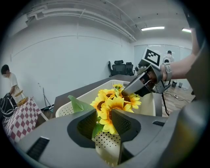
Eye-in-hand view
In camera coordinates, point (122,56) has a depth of 2.49 m.
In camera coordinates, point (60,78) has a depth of 1.18 m.
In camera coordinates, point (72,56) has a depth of 1.22 m.
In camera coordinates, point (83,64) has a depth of 1.50 m.
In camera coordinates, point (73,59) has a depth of 1.27 m.
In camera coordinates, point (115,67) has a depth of 1.76 m.
